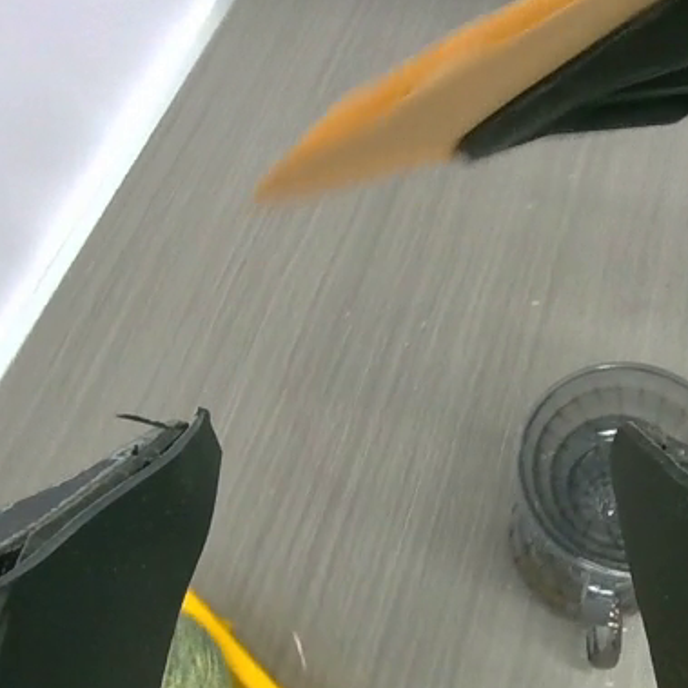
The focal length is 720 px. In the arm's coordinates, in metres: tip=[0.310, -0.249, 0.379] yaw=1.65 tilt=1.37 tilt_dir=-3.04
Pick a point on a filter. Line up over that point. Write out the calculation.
Filter: pixel (465, 58)
Spot straight below the gripper: (491, 637)
Error right in the image ≈ 0.016 m (measured parallel to the ground, though from here the point appears left of the landing spot)
Error up in the image ≈ 0.098 m
Image right, in the arm's axes = (cos(yaw), sin(yaw)) = (cos(1.65), sin(1.65)) = (-0.079, 0.997)
Image up, in the arm's axes = (-sin(yaw), cos(yaw)) = (-0.997, -0.079)
Move = error right · image right + error up · image up = 0.016 · (-0.079, 0.997) + 0.098 · (-0.997, -0.079) = (-0.099, 0.008) m
Target = tip + move = (0.310, -0.249) + (-0.099, 0.008) = (0.211, -0.241) m
Distance to move = √((-0.099)² + 0.008²) = 0.099 m
Lined up before the move (within 0.02 m)? 0.099 ≥ 0.02, so no
